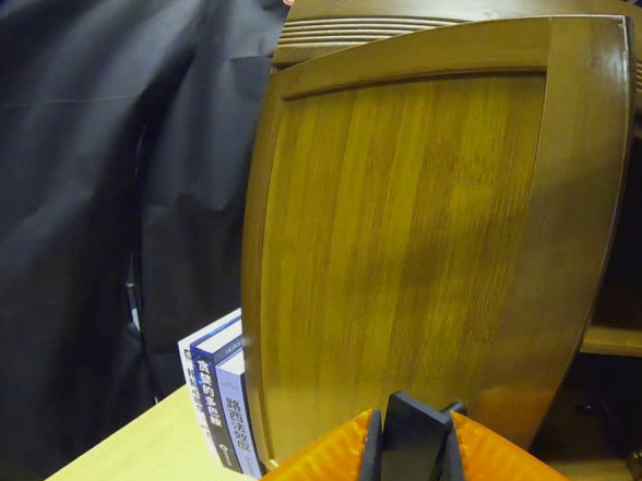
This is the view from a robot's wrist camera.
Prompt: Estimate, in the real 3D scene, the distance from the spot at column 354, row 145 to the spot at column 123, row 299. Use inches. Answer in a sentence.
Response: The real-world distance between the spot at column 354, row 145 and the spot at column 123, row 299 is approximately 27.4 inches.

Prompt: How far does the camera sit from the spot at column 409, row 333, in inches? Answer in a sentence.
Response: In camera coordinates, the spot at column 409, row 333 has a depth of 6.7 inches.

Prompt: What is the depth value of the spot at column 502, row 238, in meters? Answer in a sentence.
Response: The spot at column 502, row 238 lies at roughly 0.130 meters from the camera.

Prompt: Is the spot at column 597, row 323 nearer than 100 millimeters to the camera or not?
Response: Nope.

